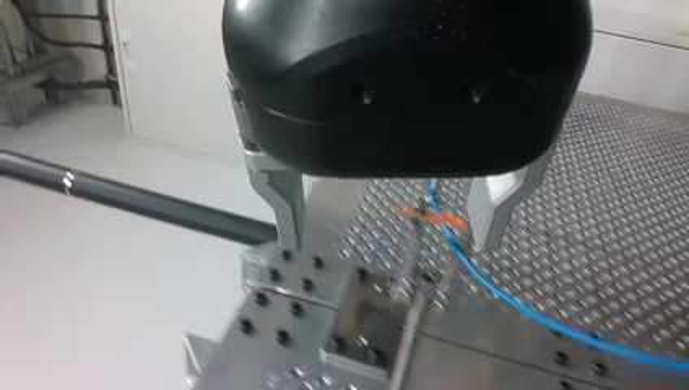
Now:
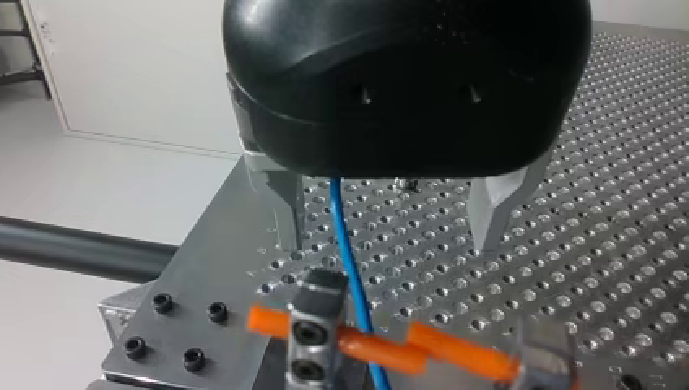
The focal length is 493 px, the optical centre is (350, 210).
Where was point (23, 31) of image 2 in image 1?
[103, 45]
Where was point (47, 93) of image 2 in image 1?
[115, 101]
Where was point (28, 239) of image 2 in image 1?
[186, 212]
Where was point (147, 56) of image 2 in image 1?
[212, 79]
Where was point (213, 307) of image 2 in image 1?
[315, 259]
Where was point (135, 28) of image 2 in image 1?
[206, 55]
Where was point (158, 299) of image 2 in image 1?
[284, 252]
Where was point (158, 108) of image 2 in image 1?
[214, 124]
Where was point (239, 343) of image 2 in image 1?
[330, 280]
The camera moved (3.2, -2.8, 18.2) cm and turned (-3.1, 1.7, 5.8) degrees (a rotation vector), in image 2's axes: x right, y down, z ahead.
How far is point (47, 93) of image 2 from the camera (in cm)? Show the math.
In image 1: (115, 101)
Lens distortion: small
With the camera's turn undone = (115, 101) rotated by (3.1, -1.7, -5.8) degrees = (82, 97)
Parallax in x = 82 - 47 = 35 px
Pixels from centre = 82 - 350 = -268 px
Depth = (focal length * move right - pixels from centre * move ahead) / parallax = (493 * 3.2 - (-268) * 18.2) / 35 = (1577.6 - (-4877.6)) / 35 = 6455.2 / 35 = 184.4 cm
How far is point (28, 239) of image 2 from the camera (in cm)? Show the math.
In image 1: (186, 212)
Lens distortion: small
With the camera's turn undone = (186, 212) rotated by (3.1, -1.7, -5.8) degrees = (169, 203)
Parallax in x = 169 - 28 = 141 px
Pixels from centre = 169 - 350 = -181 px
Depth = (focal length * move right - pixels from centre * move ahead) / parallax = (493 * 3.2 - (-181) * 18.2) / 141 = (1577.6 - (-3294.2)) / 141 = 4871.8 / 141 = 34.6 cm
